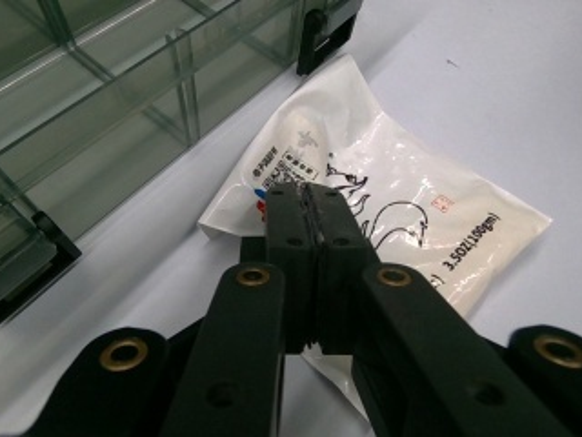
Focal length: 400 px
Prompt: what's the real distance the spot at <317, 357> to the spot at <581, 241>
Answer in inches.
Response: 3.7 in

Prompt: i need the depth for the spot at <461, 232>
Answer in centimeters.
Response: 11.0 cm

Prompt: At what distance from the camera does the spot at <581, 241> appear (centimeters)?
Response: 12.7 cm

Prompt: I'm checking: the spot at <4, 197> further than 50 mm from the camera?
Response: yes

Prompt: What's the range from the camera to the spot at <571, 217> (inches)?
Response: 5.1 in

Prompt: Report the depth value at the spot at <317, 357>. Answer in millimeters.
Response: 96 mm

